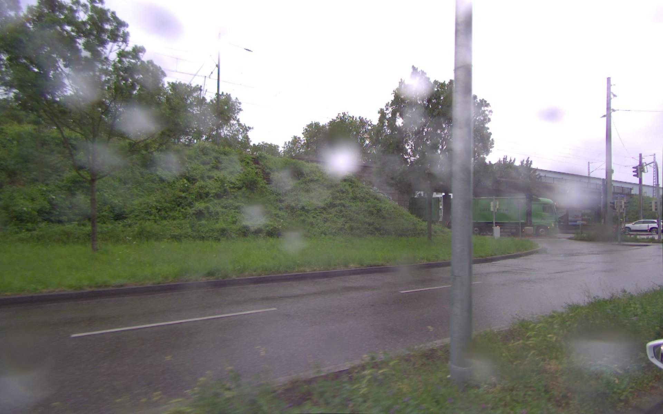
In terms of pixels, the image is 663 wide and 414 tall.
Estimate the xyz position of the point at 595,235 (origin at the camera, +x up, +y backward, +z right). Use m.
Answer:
(-2.07, -27.91, 21.45)

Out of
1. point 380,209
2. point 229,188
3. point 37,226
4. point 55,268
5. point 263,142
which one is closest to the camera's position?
point 55,268

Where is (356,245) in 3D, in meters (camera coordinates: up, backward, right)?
(-1.45, -14.41, 0.95)

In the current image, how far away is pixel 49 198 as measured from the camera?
13787 millimetres

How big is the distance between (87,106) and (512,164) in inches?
3124

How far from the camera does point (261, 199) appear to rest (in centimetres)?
1966

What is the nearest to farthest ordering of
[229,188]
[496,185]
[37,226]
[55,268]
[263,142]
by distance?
[55,268] → [37,226] → [229,188] → [496,185] → [263,142]

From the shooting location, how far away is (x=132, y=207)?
15766 mm

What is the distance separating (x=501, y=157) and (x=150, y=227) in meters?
79.9

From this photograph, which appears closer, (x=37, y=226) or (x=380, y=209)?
(x=37, y=226)

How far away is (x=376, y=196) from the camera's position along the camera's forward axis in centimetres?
2686

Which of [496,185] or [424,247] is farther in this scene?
[496,185]

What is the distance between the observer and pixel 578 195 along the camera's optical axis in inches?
2286

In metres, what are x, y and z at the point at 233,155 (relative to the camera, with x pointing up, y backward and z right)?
(3.67, -23.97, -7.08)

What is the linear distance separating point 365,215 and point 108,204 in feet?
46.3

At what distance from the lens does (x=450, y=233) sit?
2.73 meters

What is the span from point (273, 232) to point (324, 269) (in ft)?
22.1

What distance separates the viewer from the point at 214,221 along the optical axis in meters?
16.5

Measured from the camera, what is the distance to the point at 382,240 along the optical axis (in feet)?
56.2

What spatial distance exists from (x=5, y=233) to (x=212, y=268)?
28.9ft

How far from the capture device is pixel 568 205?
57.2 metres

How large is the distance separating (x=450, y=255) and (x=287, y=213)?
16.9 meters

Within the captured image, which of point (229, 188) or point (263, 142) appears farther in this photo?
point (263, 142)
